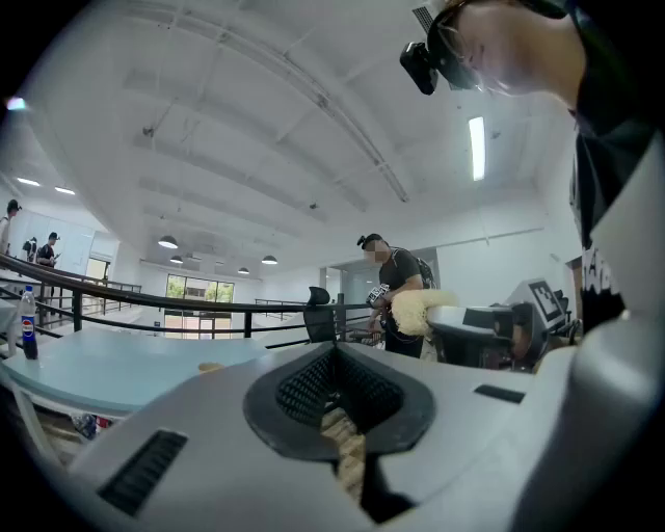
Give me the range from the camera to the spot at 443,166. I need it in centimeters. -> Approximately 243 centimetres.
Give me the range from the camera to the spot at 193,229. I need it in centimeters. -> Approximately 443 centimetres.
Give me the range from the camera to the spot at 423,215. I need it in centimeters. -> Approximately 332 centimetres.
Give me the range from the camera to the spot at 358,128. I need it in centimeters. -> Approximately 182 centimetres.
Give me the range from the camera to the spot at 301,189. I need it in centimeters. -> Approximately 374 centimetres.
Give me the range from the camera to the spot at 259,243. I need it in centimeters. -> Approximately 593 centimetres.
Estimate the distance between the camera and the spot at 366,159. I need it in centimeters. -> Approximately 269 centimetres.
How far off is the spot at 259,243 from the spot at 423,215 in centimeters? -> Approximately 570 centimetres.
